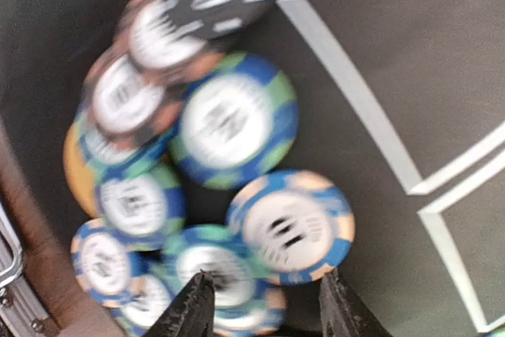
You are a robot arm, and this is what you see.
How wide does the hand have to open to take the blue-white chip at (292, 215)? About 3.1 centimeters across.
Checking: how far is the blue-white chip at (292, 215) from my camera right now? Approximately 8.4 centimeters.
